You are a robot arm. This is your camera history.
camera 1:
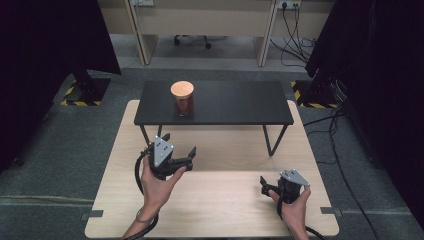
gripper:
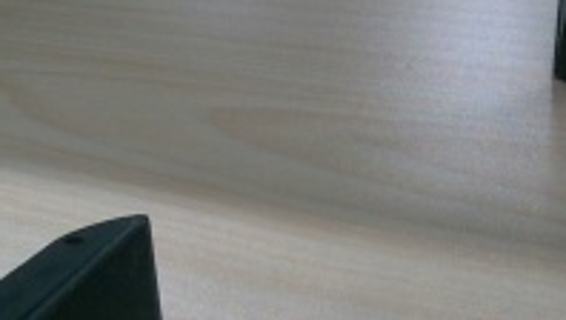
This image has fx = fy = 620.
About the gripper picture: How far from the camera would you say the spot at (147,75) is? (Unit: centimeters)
20.6
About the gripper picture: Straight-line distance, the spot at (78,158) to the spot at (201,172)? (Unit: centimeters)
3.7
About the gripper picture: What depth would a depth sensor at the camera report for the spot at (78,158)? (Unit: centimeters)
18.4
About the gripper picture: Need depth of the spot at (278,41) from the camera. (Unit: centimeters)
20.8
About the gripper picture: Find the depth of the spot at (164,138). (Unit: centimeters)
18.4
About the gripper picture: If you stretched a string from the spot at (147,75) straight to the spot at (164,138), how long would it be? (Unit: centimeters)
3.2
